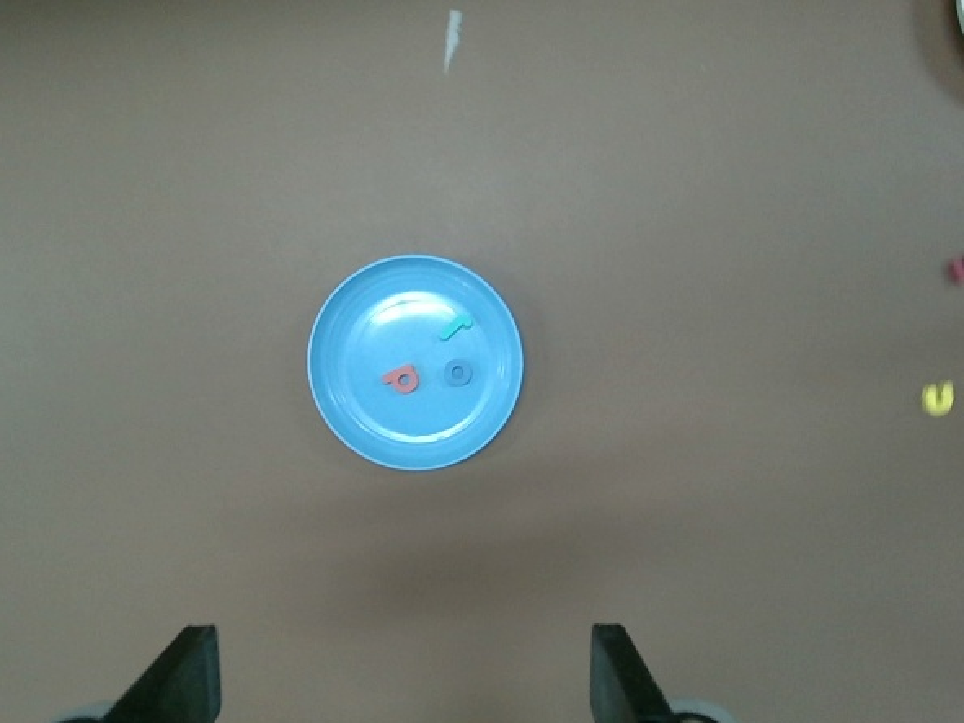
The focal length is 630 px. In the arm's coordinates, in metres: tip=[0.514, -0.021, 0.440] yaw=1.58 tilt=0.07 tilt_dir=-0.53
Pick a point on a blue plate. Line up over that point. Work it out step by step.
Blue plate: pixel (415, 346)
Where the gripper would land: (454, 394)
Gap right in the picture ≈ -0.036 m
Gap up in the picture ≈ 0.045 m
Picture right, in the arm's axes = (cos(yaw), sin(yaw)) = (cos(1.58), sin(1.58)) = (-0.009, 1.000)
Picture up, in the arm's axes = (-sin(yaw), cos(yaw)) = (-1.000, -0.009)
Move = gap right × picture right + gap up × picture up = -0.036 × (-0.009, 1.000) + 0.045 × (-1.000, -0.009) = (-0.045, -0.036) m
Goal = tip + move = (0.514, -0.021) + (-0.045, -0.036) = (0.469, -0.057) m
Length of the move = √((-0.045)² + (-0.036)²) = 0.058 m
Lined up before moving (within 0.02 m)? 0.058 ≥ 0.02, so no
